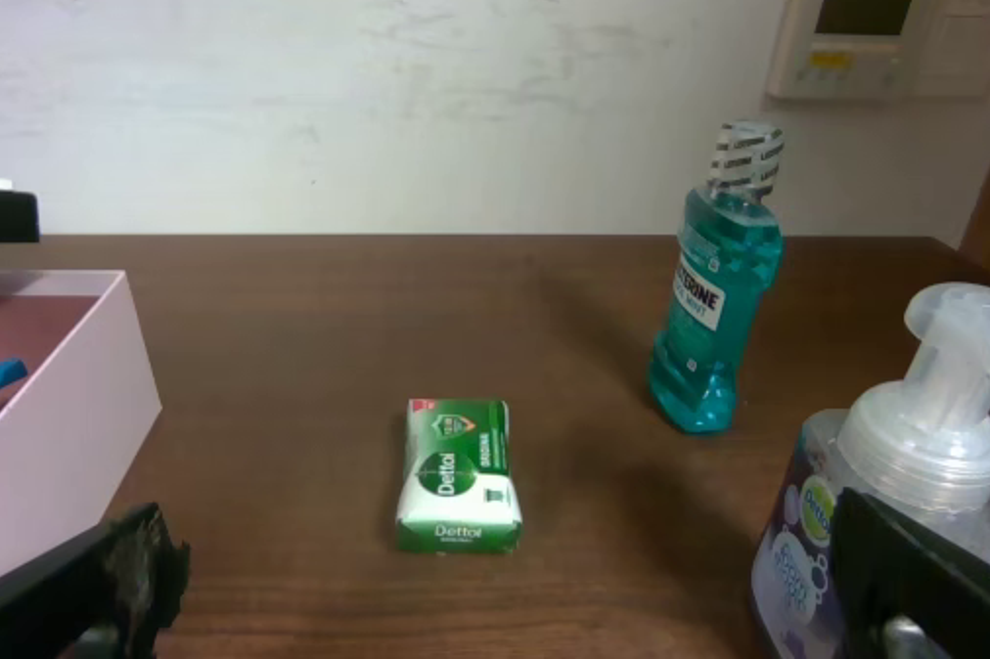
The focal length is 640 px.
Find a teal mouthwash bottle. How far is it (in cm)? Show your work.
Pixel: (730, 235)
Edge pixels: (689, 430), (755, 124)
Apparent size = √((755 - 689)² + (430 - 124)²) = 313 px
True size ≈ 17.5 cm
Distance = focal length × true size / apparent size = 640 × 17.5 / 313 = 35.8 cm
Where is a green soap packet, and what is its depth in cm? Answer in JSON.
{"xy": [456, 515], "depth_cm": 28.5}
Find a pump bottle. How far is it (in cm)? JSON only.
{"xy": [914, 450], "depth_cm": 19.2}
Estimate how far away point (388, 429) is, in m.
0.37
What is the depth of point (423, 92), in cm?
56.5
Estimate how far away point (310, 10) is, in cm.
52.5
